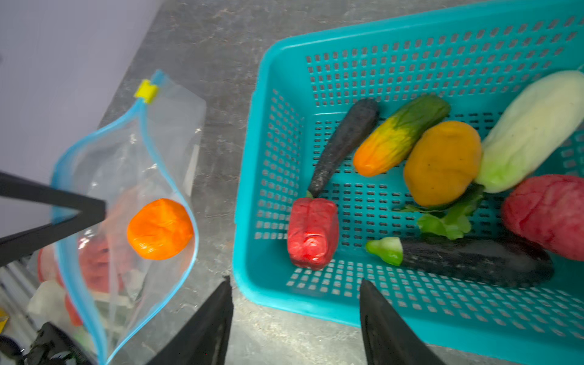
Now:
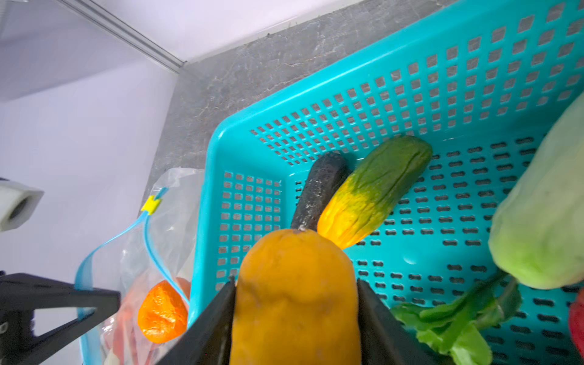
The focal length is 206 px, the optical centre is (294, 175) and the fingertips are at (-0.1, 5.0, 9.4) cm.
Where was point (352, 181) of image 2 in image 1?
[394, 120]
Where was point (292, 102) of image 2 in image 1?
[359, 38]
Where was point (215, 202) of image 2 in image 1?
[265, 116]
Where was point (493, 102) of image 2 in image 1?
[492, 80]
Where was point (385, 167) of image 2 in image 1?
[421, 113]
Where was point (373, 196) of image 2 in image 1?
[410, 132]
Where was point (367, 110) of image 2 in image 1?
[408, 64]
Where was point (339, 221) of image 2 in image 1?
[380, 149]
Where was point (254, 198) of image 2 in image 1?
[287, 124]
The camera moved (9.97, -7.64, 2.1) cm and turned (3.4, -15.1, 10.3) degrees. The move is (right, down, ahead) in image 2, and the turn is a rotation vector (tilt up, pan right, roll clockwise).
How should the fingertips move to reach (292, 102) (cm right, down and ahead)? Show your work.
Match in image 1: (359, 38)
Lens distortion: small
With the camera's turn undone = (359, 38) rotated by (-3.4, 15.1, -10.3) degrees = (393, 26)
Shift in x = 393 - 292 = 101 px
Pixels from centre = 393 - 294 = 99 px
Depth = (focal length * move right - pixels from centre * move ahead) / shift = (206 * 9.97 - 99 * 2.1) / 101 = (2053.82 - 207.9) / 101 = 1845.92 / 101 = 18.3 cm
Right of the camera: about -0.3 cm
Down from the camera: about -6.0 cm
Offset = (right, down, depth) - fingertips = (-0.3, -6.0, 18.3) - (-0.1, 5.0, 9.4) = (-0.2, -11.0, 8.9) cm
Between the fingers? no
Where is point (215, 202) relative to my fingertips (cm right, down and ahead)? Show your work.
Match in image 1: (265, 116)
Lens distortion: small
With the camera's turn undone = (265, 116) rotated by (-3.4, 15.1, -10.3) degrees = (311, 131)
Shift in x = 311 - 215 = 96 px
Pixels from centre = 311 - 294 = 17 px
Depth = (focal length * move right - pixels from centre * move ahead) / shift = (206 * 9.97 - 17 * 2.1) / 96 = (2053.82 - 35.7) / 96 = 2018.12 / 96 = 21.0 cm
Right of the camera: about -8.1 cm
Down from the camera: about 2.5 cm
Offset = (right, down, depth) - fingertips = (-8.1, 2.5, 21.0) - (-0.1, 5.0, 9.4) = (-8.0, -2.5, 11.6) cm
Between the fingers? no
